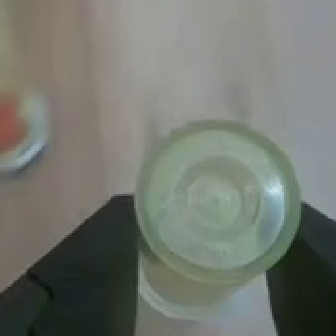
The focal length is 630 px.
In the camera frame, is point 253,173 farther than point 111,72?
No

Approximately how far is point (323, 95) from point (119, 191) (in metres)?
0.07

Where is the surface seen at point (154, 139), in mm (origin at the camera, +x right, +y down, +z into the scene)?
(-4, -9, 180)

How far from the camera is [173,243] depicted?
0.09 meters

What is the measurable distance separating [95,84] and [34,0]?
3.4 cm

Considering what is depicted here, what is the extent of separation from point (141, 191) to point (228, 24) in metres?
0.12

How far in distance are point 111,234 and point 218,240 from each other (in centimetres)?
1.5

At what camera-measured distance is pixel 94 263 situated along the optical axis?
7.9cm

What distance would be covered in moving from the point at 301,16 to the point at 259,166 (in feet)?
0.39

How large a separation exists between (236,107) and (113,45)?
0.134ft

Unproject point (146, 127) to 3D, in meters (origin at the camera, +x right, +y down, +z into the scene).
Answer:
(-0.006, -0.012, 0.181)

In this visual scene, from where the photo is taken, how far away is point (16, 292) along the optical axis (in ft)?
0.23

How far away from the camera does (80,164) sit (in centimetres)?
17.7

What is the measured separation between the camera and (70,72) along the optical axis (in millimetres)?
183

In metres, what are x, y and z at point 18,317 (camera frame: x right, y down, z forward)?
(-0.015, 0.015, 0.065)

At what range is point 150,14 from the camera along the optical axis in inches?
7.48

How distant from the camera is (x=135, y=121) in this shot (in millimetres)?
181

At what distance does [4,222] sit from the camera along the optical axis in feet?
0.56

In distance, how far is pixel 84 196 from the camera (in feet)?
0.57

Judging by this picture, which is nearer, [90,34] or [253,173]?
[253,173]
